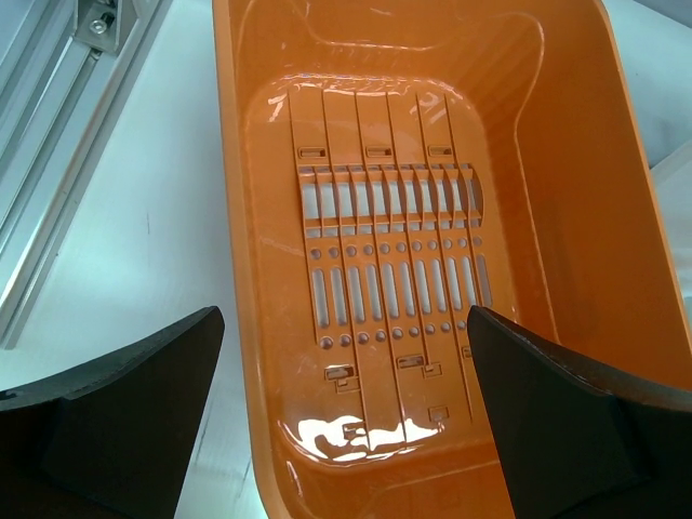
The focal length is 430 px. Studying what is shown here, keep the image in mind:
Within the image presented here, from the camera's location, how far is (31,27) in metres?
0.342

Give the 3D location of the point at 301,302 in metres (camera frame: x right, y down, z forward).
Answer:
(-0.039, 0.030, 0.356)

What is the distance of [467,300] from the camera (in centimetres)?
39.4

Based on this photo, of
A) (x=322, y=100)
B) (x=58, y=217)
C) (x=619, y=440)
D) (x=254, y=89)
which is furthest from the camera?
(x=322, y=100)

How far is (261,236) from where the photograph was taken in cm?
35.6

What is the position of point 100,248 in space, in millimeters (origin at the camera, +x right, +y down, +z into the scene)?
(-202, -15, 343)

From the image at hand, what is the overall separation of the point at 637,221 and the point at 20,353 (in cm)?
45.7

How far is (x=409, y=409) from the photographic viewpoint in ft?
1.179

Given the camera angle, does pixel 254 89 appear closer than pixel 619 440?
No

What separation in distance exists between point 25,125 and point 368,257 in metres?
0.293

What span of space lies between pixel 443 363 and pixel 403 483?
0.356 ft

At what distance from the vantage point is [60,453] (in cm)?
6.7

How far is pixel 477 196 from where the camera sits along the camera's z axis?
41.4cm

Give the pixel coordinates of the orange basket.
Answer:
(250, 216)

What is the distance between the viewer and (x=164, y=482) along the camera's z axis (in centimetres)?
10.4

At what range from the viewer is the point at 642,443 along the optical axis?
2.42 inches

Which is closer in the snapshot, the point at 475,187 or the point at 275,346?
the point at 275,346

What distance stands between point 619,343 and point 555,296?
66 mm
